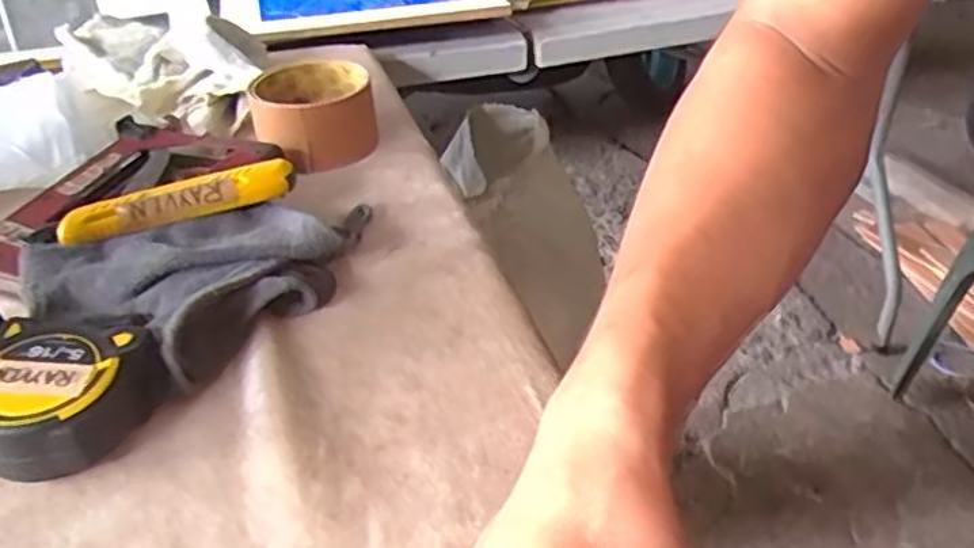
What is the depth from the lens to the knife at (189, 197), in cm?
44.2
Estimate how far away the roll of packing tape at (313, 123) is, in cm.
56.0
